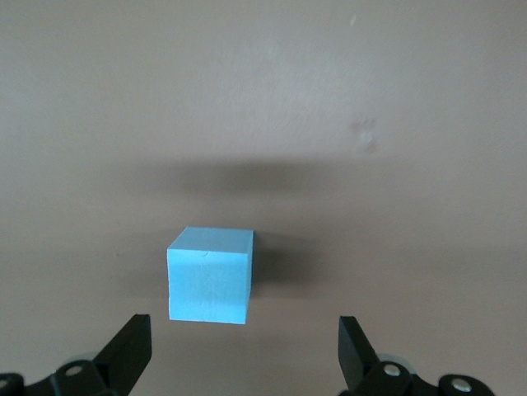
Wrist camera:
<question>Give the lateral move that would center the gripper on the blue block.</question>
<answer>left 3.4 centimetres</answer>
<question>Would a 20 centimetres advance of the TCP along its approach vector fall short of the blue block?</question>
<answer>nope</answer>
